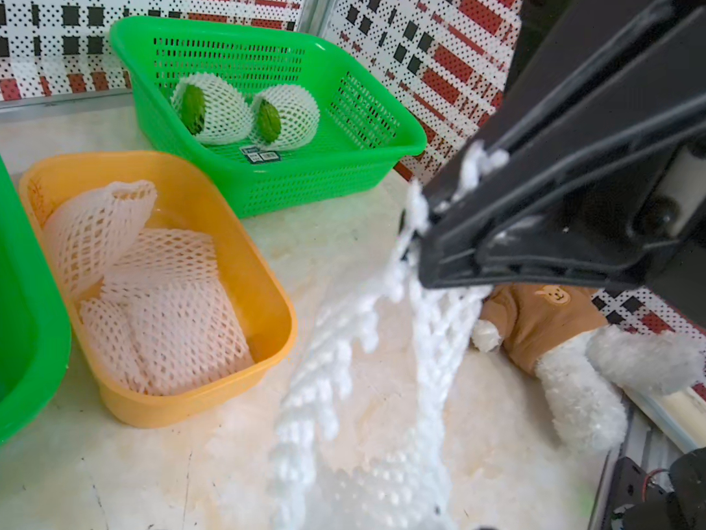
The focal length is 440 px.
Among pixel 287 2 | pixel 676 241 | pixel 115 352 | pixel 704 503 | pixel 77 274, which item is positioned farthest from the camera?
pixel 287 2

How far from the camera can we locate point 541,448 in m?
0.49

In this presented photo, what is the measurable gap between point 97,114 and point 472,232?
1.867 feet

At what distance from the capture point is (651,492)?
0.51 metres

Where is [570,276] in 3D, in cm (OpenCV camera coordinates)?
(5.7, 0.3, 12.1)

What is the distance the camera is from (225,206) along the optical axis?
41.7 centimetres

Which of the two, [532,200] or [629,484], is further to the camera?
[629,484]

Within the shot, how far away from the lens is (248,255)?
399mm

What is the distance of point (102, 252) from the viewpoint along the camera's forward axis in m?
0.34

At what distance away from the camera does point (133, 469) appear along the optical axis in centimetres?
29.4

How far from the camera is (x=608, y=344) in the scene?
53.0 cm

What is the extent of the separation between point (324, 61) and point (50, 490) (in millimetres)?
642

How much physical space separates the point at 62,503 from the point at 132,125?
0.43 meters

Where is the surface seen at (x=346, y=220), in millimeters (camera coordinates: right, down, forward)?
(-11, -55, 610)

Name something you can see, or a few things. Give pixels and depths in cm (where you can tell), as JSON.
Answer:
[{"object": "white foam net", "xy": [366, 461]}, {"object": "orange basket", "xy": [187, 406], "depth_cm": 29.9}]

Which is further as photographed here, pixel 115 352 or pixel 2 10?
pixel 2 10

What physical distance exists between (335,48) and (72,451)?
632 mm

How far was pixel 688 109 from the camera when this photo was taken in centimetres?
9.6
